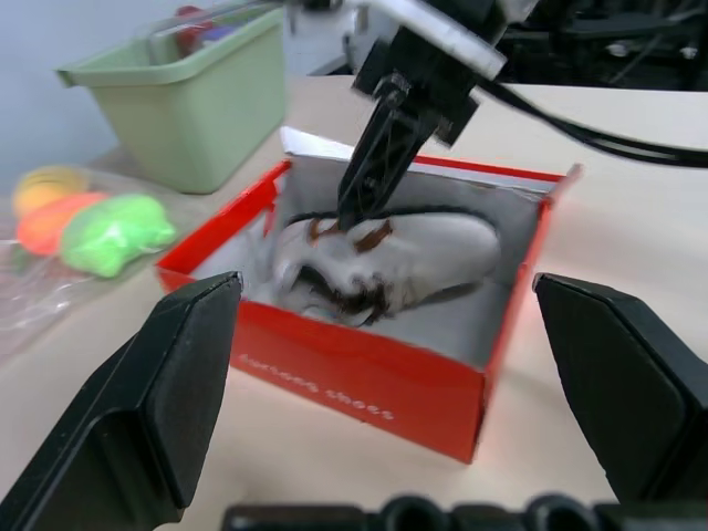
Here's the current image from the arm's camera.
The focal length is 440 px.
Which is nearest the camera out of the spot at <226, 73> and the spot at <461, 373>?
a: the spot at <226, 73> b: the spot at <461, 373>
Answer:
b
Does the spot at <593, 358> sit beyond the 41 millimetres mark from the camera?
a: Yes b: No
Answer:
a
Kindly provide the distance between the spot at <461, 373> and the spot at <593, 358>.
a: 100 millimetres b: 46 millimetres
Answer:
a
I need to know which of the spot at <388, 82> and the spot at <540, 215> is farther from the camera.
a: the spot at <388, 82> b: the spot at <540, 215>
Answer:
b
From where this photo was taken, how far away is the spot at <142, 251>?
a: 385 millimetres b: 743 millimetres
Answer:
a
